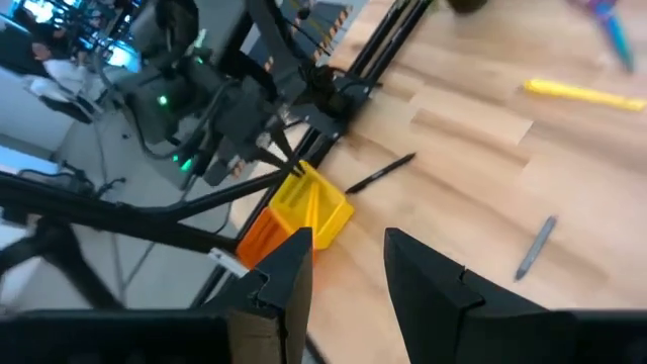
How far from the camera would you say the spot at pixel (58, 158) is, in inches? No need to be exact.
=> 199in.
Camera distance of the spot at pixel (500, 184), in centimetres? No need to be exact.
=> 45cm.
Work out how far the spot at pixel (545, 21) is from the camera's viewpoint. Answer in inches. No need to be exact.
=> 19in.
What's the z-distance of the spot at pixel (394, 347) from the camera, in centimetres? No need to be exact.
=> 46cm.
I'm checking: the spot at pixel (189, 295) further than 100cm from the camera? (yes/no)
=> Yes.
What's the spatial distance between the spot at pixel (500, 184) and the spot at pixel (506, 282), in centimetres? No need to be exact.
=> 13cm.
